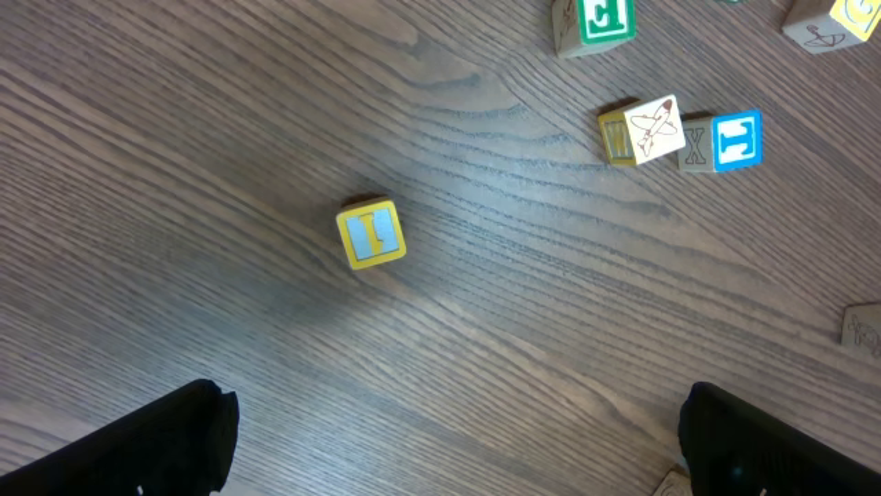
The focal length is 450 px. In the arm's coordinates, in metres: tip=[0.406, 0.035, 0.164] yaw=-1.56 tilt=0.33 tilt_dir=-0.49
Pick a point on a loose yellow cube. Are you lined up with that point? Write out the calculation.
Loose yellow cube: pixel (370, 233)
Spot straight below the gripper: (393, 259)
Offset right in the image ≈ -0.012 m
Offset up in the image ≈ 0.020 m
Image right, in the arm's axes = (cos(yaw), sin(yaw)) = (cos(-1.56), sin(-1.56)) = (0.011, -1.000)
Image up, in the arm's axes = (-sin(yaw), cos(yaw)) = (1.000, 0.011)
Move = offset right × image right + offset up × image up = -0.012 × (0.011, -1.000) + 0.020 × (1.000, 0.011) = (0.020, 0.012) m
Target = tip + move = (0.406, 0.035) + (0.020, 0.012) = (0.426, 0.047) m
Distance to move = √(0.020² + 0.012²) = 0.023 m
Lined up (within 0.02 m)? 0.023 ≥ 0.02, so no
